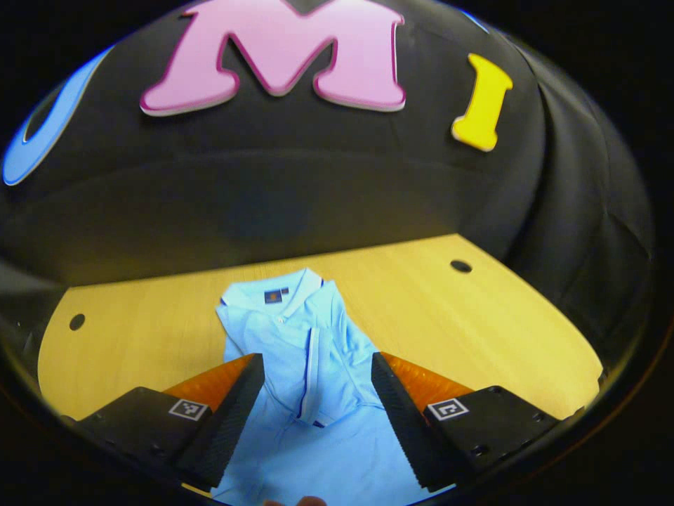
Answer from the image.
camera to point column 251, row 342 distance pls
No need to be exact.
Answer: 22 centimetres.
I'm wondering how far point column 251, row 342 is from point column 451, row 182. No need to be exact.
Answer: 46 centimetres.
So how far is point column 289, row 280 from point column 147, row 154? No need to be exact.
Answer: 28 centimetres.
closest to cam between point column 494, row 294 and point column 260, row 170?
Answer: Point column 260, row 170.
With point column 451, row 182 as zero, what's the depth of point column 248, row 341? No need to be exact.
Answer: -17 centimetres.
